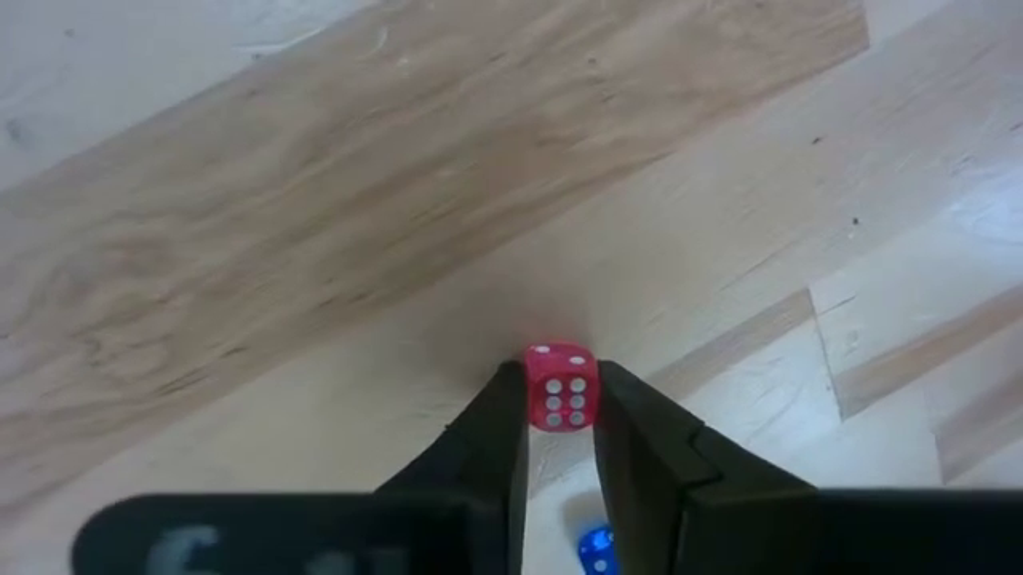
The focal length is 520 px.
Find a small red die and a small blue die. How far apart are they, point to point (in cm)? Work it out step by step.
Small red die: at (563, 380), depth: about 9.8 cm
Small blue die: at (598, 540), depth: about 12.6 cm
Difference in the image plane: about 4.5 cm
Depth difference = 12.6 - 9.8 = 2.8 cm
Total distance = sqrt(difference in the image plane^2 + depth difference^2) = sqrt(4.5^2 + 2.8^2) = 5.3 cm
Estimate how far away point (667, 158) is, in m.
0.101
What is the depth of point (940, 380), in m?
0.138
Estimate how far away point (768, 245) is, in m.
0.113
